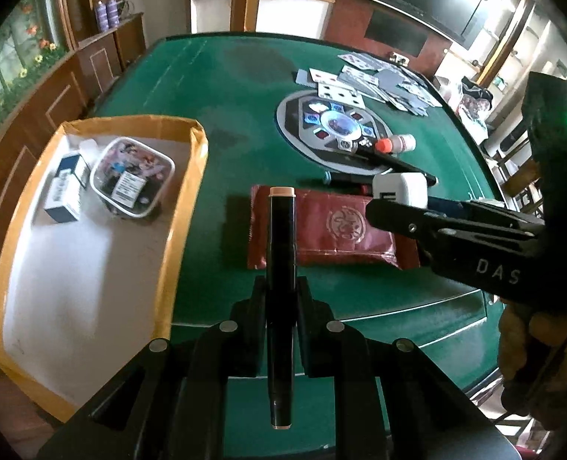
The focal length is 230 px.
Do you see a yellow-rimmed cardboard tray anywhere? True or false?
true
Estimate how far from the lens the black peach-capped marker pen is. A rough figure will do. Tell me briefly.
The distance from the camera to the black peach-capped marker pen is 107 millimetres.
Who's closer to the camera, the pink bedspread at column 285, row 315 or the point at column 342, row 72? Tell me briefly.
No pink bedspread in view, so I can't say.
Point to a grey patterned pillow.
I can't answer that: there isn't a grey patterned pillow in the photo.
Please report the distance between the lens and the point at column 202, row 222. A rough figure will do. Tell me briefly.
The point at column 202, row 222 is at a depth of 214 millimetres.
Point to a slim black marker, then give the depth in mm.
column 279, row 268, 106 millimetres
